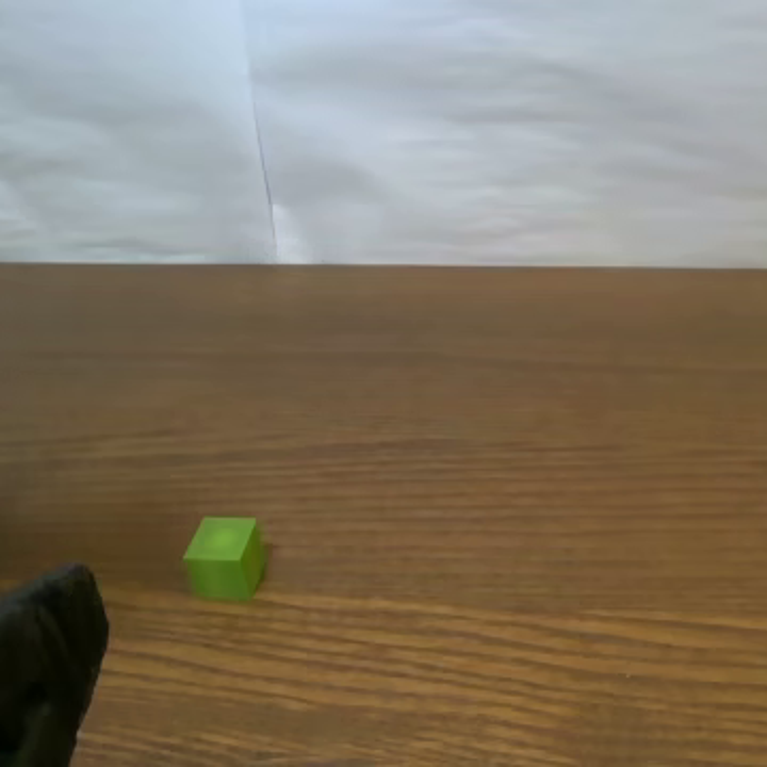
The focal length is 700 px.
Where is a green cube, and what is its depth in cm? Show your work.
Pixel: (222, 557)
Edge pixels: (184, 559), (263, 559)
Span in the image = 263 − 184 = 79 px
Real span ≈ 3.4 cm
Distance = focal length × real span / span in the image = 700 × 3.4 / 79 = 30.1 cm
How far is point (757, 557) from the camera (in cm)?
32.8
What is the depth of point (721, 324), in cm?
52.5
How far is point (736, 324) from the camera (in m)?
0.524
